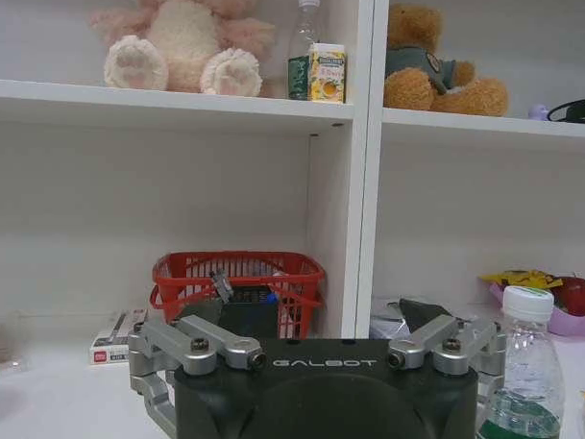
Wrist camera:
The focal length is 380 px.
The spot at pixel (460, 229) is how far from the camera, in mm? It's roughly 766 mm from the lens.
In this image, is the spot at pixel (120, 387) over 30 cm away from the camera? Yes
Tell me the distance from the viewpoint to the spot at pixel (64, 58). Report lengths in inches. 23.7 in from the camera.
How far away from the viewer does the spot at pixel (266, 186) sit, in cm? Around 68.6 cm.
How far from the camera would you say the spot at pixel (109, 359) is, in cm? Looks like 49.4 cm.
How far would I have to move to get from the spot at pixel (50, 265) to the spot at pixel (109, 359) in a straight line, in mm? Straight line: 245 mm.
